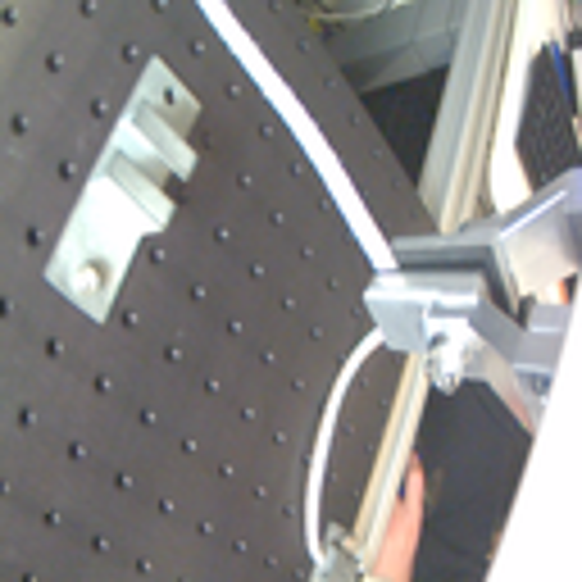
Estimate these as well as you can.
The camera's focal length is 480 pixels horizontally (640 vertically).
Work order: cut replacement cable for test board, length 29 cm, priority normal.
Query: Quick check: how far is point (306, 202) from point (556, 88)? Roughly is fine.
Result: about 38 cm
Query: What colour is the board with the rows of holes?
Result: The board is dark grey.
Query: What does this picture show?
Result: It shows a metal gripper and a cable in front of a board full of holes, with a metal bracket mounted on it and part of a person's hand near the bottom.
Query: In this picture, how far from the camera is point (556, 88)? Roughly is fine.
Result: about 48 cm
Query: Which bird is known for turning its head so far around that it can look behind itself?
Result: The owl
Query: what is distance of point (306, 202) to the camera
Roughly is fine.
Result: about 28 cm
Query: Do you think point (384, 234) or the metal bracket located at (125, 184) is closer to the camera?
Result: the metal bracket located at (125, 184)
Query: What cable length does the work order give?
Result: 29 cm
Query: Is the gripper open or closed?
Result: Closed, on the cable
